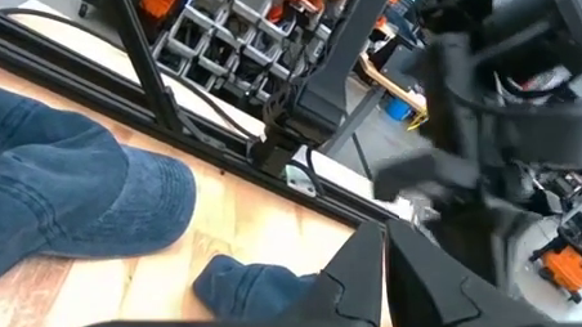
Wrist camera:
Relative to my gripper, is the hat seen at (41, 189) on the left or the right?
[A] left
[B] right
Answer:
A
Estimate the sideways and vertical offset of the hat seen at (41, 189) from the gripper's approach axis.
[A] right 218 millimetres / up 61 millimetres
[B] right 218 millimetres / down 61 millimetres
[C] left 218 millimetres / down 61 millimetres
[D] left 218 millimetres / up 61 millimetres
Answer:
C
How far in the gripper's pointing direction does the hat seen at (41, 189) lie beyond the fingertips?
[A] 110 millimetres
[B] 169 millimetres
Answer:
B
